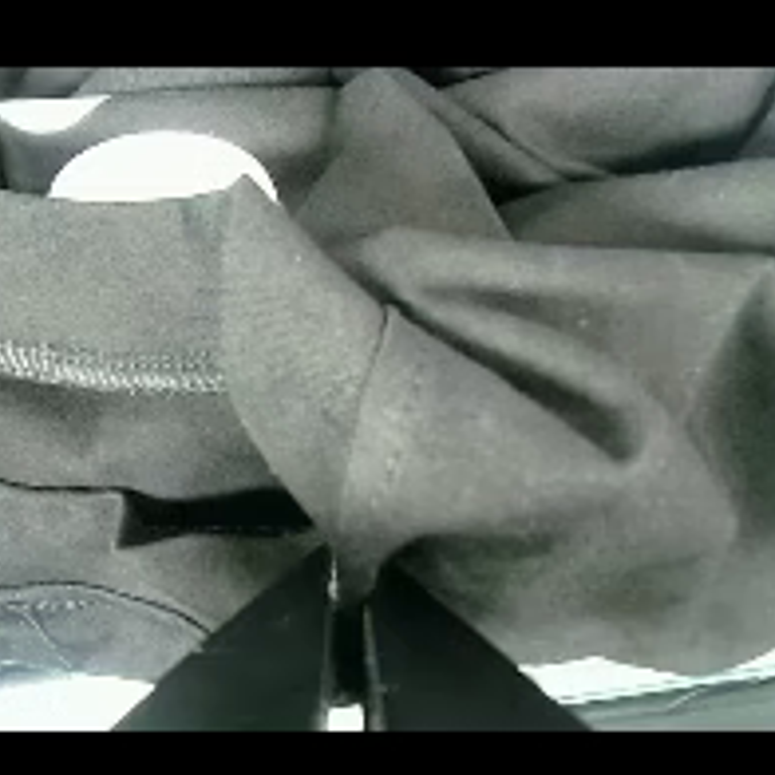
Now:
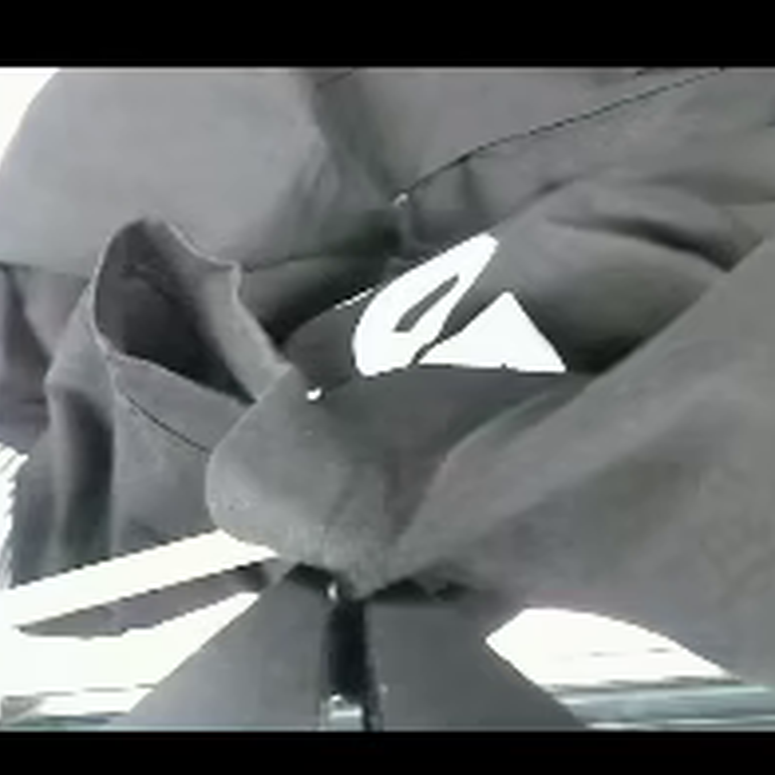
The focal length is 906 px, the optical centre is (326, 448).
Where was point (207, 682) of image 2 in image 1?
on the gripper
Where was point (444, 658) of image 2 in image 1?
on the gripper
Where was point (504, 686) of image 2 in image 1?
on the gripper
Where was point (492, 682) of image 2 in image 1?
on the gripper
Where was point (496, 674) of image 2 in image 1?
on the gripper
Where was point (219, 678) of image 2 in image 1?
on the gripper
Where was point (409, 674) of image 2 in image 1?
on the gripper
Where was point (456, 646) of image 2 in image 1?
on the gripper
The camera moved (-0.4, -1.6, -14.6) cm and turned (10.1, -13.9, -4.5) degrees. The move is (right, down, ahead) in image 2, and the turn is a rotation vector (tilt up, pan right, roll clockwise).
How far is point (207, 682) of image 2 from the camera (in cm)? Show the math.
Same point in image 1: it moves with the camera, so can't triangulate
Depth ≈ 11.4 cm
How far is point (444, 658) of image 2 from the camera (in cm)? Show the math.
Same point in image 1: it moves with the camera, so can't triangulate
Depth ≈ 11.4 cm
